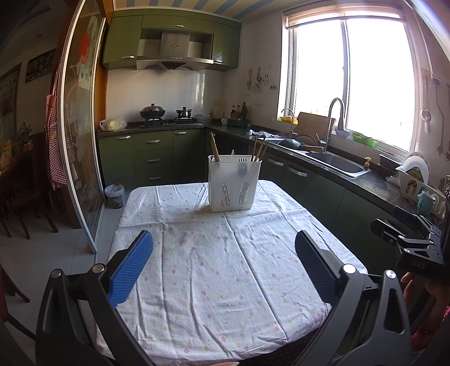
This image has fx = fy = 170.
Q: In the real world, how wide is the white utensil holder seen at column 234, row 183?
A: Approximately 14 cm.
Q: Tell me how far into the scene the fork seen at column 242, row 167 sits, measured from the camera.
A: Roughly 46 cm.
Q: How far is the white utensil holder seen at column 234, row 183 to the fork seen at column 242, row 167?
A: Looks like 5 cm.
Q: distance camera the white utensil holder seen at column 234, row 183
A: I'd say 48 cm.
